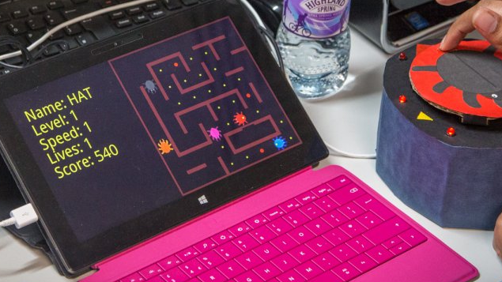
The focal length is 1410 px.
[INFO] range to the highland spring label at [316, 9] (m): 1.29
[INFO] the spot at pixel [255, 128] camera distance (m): 1.23
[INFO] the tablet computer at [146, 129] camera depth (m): 1.20
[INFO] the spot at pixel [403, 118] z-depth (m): 1.19
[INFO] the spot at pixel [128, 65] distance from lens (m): 1.21
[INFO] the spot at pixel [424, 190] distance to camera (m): 1.20
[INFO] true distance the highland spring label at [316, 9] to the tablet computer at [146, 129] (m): 0.20
